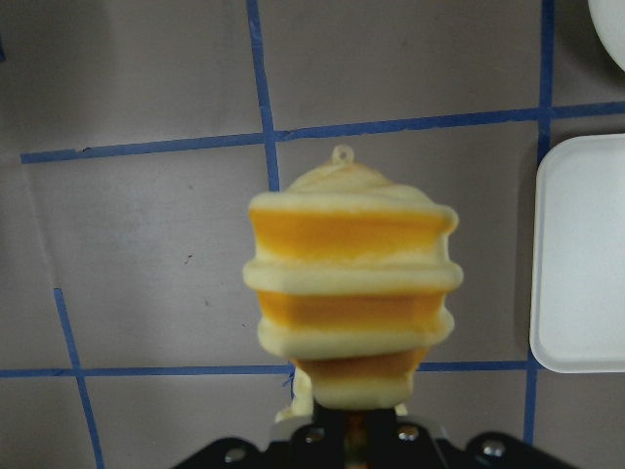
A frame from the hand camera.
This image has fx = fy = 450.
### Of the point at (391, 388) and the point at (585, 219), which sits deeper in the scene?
the point at (585, 219)

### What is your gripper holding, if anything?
A cream and orange ridged object

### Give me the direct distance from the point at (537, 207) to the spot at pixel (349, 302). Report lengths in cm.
33.9 centimetres

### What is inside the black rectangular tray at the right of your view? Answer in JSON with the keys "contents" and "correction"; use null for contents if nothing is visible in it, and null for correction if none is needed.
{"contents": null, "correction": "The rectangular tray at the right is white, not black."}

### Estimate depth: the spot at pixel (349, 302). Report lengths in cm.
12.0 centimetres

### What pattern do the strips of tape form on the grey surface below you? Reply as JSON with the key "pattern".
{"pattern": "grid"}

